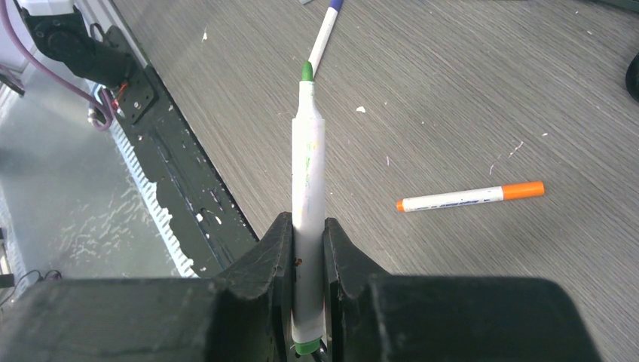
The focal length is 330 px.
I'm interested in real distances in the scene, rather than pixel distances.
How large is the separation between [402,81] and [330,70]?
0.087 m

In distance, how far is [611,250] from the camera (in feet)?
0.820

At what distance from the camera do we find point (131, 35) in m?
0.557

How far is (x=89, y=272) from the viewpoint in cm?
53.2

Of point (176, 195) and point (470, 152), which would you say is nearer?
point (470, 152)

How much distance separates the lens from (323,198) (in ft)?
0.394

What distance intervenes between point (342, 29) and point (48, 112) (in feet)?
2.078

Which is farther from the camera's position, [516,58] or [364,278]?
[516,58]

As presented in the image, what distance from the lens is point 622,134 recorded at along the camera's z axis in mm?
254

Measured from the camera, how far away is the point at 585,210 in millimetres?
260

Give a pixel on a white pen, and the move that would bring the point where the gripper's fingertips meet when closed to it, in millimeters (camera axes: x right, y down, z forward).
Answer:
(308, 166), offset (0, -25, -33)

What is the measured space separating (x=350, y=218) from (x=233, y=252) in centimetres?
16.0

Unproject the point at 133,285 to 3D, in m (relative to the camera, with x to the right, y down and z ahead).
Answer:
(-0.019, 0.011, 0.034)

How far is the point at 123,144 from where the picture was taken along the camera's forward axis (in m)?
0.528

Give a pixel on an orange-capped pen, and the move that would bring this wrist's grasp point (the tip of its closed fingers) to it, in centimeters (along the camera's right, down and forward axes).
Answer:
(471, 196), offset (14.2, -0.8, 14.1)

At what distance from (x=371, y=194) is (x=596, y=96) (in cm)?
20.5

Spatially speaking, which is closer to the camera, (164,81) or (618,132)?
(618,132)

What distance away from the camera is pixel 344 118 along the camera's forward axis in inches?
14.28

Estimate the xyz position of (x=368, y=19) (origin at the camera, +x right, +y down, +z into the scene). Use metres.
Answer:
(0.059, -0.185, 0.362)
